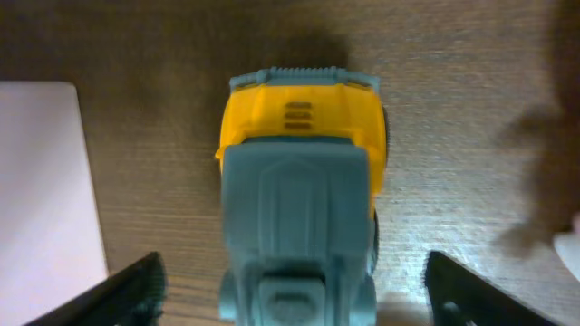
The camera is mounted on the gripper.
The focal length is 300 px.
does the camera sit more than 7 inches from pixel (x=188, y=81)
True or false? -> false
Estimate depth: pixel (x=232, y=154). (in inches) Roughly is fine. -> About 3 inches from the camera.
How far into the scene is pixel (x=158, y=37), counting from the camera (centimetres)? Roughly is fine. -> I'd say 14 centimetres.
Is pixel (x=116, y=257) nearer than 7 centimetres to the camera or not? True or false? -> false
